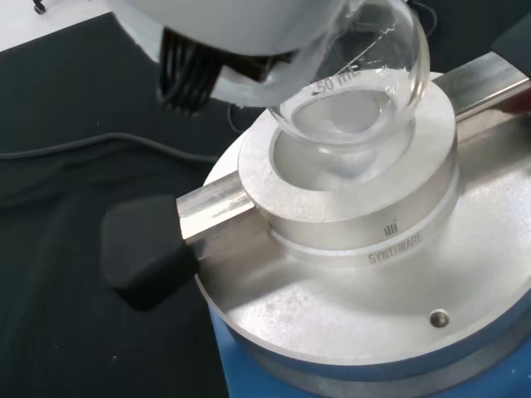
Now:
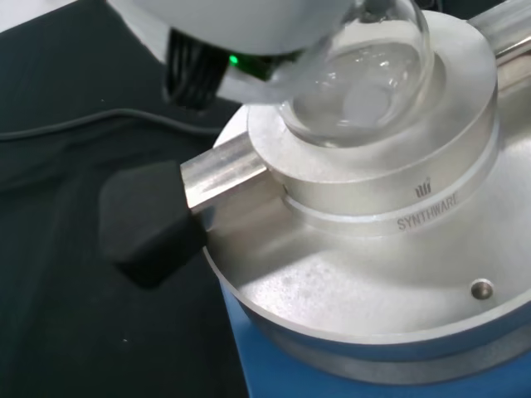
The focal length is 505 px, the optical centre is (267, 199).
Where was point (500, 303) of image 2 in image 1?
[455, 330]
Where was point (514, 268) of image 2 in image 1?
[468, 300]
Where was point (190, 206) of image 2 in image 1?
[184, 237]
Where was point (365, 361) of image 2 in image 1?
[338, 380]
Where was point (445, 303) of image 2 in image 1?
[407, 330]
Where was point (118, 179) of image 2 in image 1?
[119, 210]
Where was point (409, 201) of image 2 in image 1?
[378, 239]
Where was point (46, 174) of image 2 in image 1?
[42, 194]
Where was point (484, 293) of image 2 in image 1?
[442, 322]
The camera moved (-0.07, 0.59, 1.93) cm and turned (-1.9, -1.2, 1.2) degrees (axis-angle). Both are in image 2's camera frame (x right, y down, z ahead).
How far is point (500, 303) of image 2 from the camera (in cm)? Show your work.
Match in image 1: (455, 330)
Lens distortion: small
With the camera's turn undone = (455, 330) rotated by (1.9, 1.2, -1.2) degrees = (468, 309)
Parallax in x = 468 − 500 = -32 px
Pixels from centre = 468 − 267 = 201 px
Depth = (focal length × move right − pixels from centre × move ahead) / parallax = (505 × (-0.07) − 201 × 1.93) / (-32) = (-35.35 − 387.93) / (-32) = -423.28 / (-32) = 13.2 cm
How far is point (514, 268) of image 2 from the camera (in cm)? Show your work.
Match in image 1: (468, 300)
Lens distortion: small
With the camera's turn undone = (468, 300) rotated by (1.9, 1.2, -1.2) degrees = (481, 279)
Parallax in x = 481 − 514 = -33 px
Pixels from centre = 481 − 267 = 214 px
Depth = (focal length × move right − pixels from centre × move ahead) / parallax = (505 × (-0.07) − 214 × 1.93) / (-33) = (-35.35 − 413.02) / (-33) = -448.37 / (-33) = 13.6 cm
